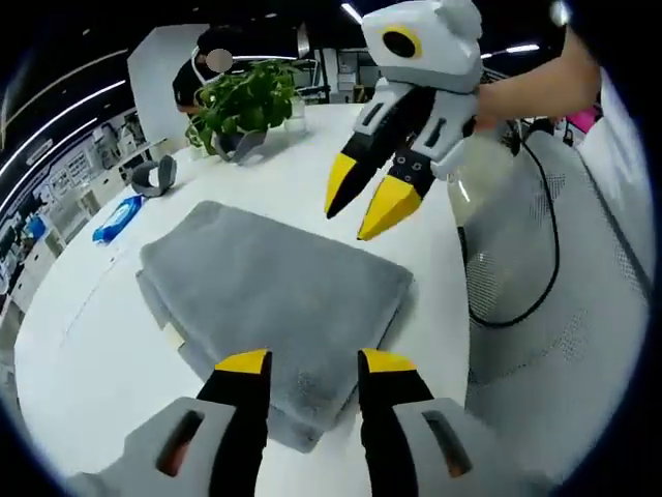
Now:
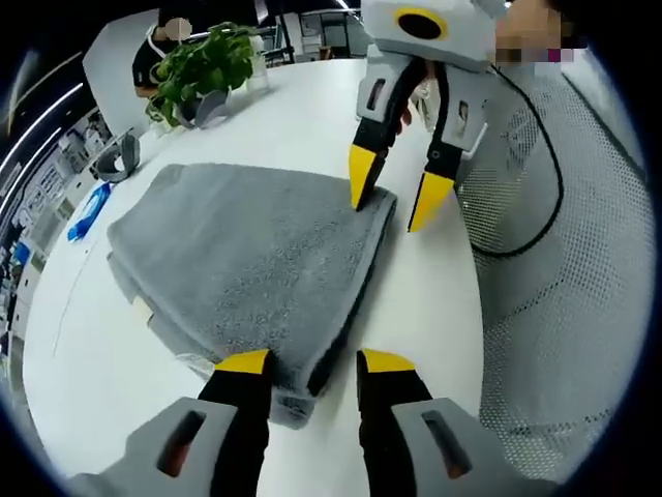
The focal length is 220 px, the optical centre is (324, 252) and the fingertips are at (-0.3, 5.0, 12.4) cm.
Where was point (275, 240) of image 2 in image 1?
[308, 296]
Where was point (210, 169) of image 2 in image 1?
[248, 218]
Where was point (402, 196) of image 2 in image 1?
[418, 274]
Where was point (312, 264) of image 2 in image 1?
[339, 319]
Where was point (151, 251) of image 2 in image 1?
[186, 284]
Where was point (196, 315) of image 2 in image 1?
[226, 348]
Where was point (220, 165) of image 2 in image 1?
[259, 216]
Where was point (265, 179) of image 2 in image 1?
[301, 241]
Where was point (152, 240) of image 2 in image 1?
[187, 274]
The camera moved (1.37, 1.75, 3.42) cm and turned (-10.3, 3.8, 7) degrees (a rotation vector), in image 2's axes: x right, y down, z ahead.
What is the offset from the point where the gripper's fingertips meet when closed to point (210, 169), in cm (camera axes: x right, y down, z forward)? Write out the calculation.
Match in image 1: (248, 218)
Lens distortion: too large to triangulate
Depth by eye ≈ 24.1 cm
Right of the camera ≈ -14.6 cm
Down from the camera ≈ -10.7 cm
Offset = (right, down, depth) - fingertips = (-14.6, -10.7, 24.1) - (-0.3, 5.0, 12.4) = (-14.3, -15.7, 11.7) cm
Between the fingers? no
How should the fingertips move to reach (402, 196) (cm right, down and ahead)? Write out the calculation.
Match in image 1: (418, 274)
Lens distortion: too large to triangulate
Depth by eye ≈ 20.1 cm
Right of the camera ≈ 7.7 cm
Down from the camera ≈ -5.5 cm
Offset = (right, down, depth) - fingertips = (7.7, -5.5, 20.1) - (-0.3, 5.0, 12.4) = (8.0, -10.5, 7.7) cm
Between the fingers? no
